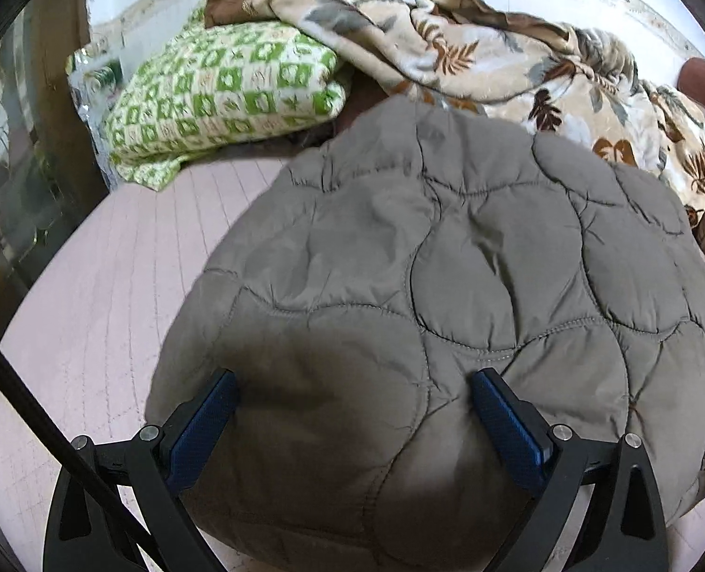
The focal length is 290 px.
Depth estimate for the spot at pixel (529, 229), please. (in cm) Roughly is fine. Somewhere near 13 cm.
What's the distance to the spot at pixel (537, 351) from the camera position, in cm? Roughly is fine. Somewhere near 10 cm.
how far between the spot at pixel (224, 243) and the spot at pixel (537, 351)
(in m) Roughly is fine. Close to 0.19 m.
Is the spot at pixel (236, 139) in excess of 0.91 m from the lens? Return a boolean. false
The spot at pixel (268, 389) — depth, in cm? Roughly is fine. I'd estimate 11 cm.
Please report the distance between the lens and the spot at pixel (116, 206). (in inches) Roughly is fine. I'd estimate 16 in.
